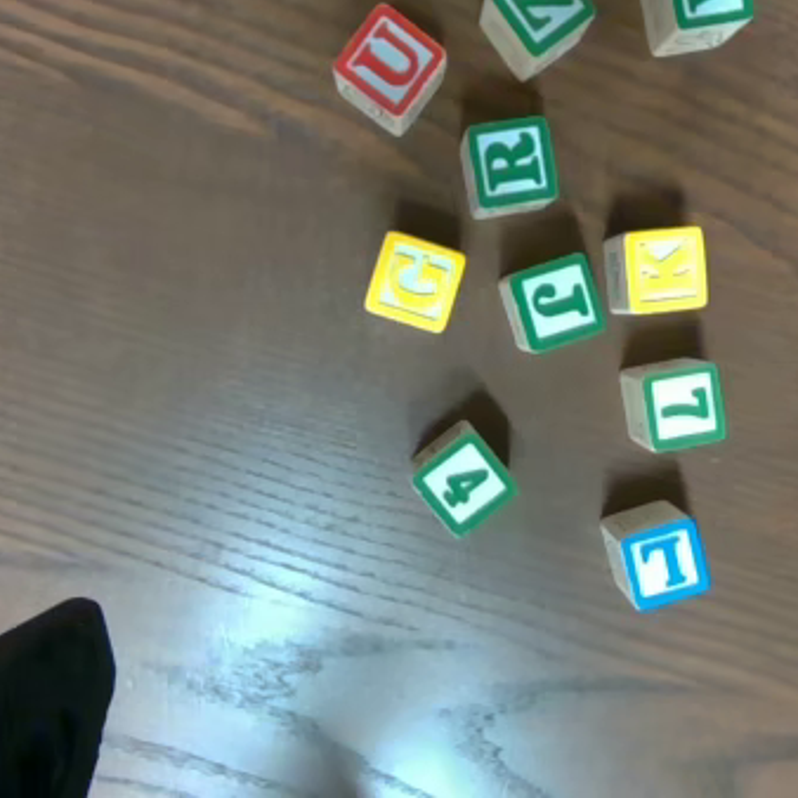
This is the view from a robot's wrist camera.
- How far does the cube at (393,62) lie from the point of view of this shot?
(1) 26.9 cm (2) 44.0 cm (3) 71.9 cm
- (1)
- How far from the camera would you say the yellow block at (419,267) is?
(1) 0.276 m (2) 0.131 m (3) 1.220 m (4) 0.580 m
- (1)
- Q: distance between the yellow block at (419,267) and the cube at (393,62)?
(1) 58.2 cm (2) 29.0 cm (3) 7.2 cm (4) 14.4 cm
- (3)
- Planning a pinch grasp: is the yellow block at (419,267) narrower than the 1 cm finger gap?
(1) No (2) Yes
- (1)
